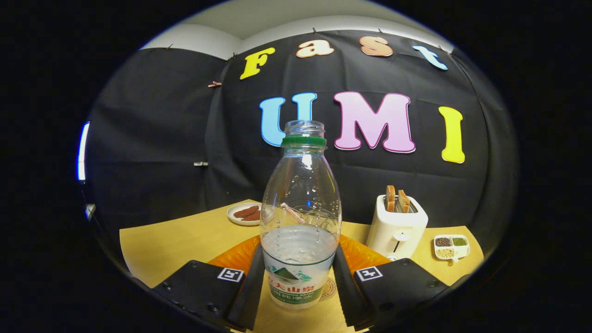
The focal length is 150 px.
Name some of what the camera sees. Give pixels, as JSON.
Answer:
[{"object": "round coaster", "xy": [329, 289]}]

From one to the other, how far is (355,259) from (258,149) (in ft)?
2.560

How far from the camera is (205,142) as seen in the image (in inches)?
36.49

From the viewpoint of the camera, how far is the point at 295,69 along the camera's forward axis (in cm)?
64.4

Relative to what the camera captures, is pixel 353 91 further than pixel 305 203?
Yes

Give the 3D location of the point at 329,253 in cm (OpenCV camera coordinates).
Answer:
(2.2, 6.9, 9.5)

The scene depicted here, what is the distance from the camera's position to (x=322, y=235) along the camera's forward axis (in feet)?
0.308

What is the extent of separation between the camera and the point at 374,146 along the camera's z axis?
0.531 metres

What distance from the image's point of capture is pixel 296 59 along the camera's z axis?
637mm

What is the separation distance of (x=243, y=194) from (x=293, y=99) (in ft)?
2.266

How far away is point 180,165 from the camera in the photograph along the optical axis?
781mm

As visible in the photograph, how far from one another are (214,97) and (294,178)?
1250 millimetres

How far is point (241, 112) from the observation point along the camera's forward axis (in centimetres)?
82.4

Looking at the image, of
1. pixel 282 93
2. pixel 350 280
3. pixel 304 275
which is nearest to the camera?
pixel 350 280

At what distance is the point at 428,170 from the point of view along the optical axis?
1.462 ft

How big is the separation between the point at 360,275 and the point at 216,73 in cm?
151.8

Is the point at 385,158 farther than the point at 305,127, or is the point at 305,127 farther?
the point at 385,158

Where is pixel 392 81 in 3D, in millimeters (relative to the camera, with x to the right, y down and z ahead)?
(410, -461, 457)
